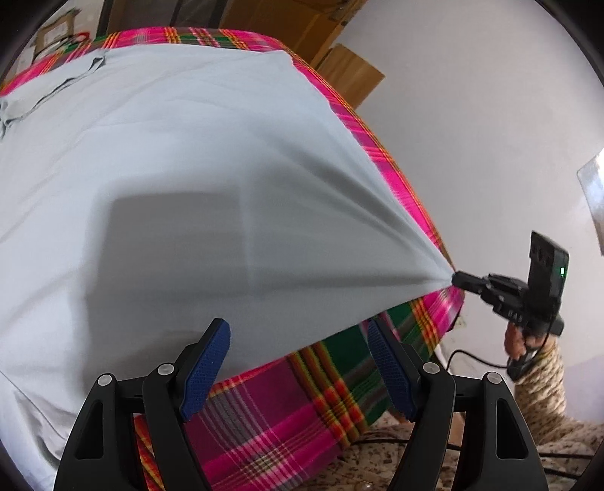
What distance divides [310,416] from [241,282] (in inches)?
4.06

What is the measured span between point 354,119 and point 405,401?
415 mm

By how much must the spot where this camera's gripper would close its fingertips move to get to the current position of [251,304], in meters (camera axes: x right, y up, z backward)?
(-0.032, 0.006, -0.014)

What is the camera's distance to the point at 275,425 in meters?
0.120

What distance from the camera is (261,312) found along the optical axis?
14.6cm

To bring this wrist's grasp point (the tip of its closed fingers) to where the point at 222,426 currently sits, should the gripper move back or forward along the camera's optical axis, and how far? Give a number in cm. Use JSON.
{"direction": "back", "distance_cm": 2.5}

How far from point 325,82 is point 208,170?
39.1 centimetres

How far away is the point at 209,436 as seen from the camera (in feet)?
0.324

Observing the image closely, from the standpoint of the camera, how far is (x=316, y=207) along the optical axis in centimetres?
20.6

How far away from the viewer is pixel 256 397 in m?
0.123

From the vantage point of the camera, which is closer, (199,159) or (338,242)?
(199,159)

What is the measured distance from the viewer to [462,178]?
2.503 feet

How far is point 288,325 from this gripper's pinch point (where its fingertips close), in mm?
25

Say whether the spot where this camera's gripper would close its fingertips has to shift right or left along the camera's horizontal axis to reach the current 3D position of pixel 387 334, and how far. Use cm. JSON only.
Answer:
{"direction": "right", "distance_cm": 3.8}

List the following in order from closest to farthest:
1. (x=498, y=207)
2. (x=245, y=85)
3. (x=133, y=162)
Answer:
(x=133, y=162) < (x=245, y=85) < (x=498, y=207)

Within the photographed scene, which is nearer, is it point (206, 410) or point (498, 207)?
point (206, 410)

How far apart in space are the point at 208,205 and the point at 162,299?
0.243 feet

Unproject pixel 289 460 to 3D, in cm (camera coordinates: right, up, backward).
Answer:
(-0.8, -13.2, -11.1)

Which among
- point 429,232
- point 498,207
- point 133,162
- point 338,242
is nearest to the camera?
point 133,162

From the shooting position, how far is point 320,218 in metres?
0.203

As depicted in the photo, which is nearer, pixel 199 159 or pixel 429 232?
pixel 199 159

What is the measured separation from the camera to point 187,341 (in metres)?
0.117

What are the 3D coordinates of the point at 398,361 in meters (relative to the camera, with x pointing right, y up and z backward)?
(0.037, -0.039, -0.078)

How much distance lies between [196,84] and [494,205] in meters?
1.052

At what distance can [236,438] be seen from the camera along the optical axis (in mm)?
105

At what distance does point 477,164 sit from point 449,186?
169mm

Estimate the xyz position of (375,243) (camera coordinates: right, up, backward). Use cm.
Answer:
(7.3, 1.6, -22.4)
